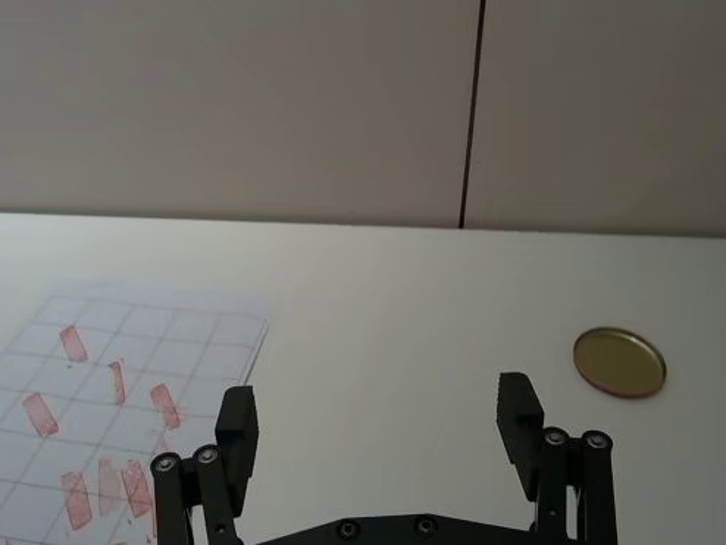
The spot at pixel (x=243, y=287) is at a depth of 47.2 centimeters.
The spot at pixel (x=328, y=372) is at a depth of 41.4 centimeters.
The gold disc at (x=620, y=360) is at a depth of 41.2 centimeters.
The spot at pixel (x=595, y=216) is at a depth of 50.3 centimeters.
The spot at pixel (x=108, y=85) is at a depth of 46.2 centimeters.
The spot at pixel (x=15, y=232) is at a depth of 52.5 centimeters.
